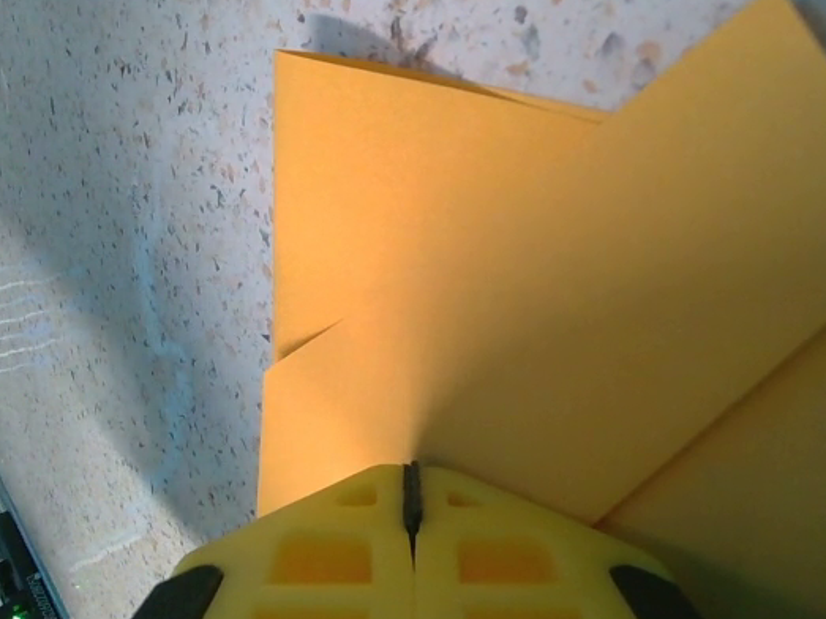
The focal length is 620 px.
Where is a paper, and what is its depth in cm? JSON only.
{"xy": [630, 272], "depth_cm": 6.3}
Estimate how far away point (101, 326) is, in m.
0.201
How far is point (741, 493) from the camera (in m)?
0.060
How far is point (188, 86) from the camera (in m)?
0.126
